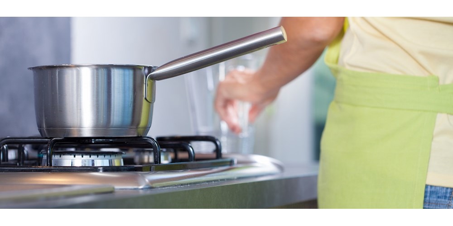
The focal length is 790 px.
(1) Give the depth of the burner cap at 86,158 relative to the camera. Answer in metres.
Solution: Its depth is about 0.919 m.
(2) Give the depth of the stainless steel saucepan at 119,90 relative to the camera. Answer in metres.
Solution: Its depth is about 0.930 m.
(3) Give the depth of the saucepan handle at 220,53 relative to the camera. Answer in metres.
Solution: Its depth is about 0.936 m.
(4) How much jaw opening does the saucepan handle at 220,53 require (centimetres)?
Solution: The saucepan handle at 220,53: about 1.8 cm.
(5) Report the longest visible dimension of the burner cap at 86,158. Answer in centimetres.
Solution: It's 9.1 cm long.
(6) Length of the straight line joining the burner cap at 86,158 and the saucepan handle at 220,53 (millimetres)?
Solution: About 200 mm, straight-line.
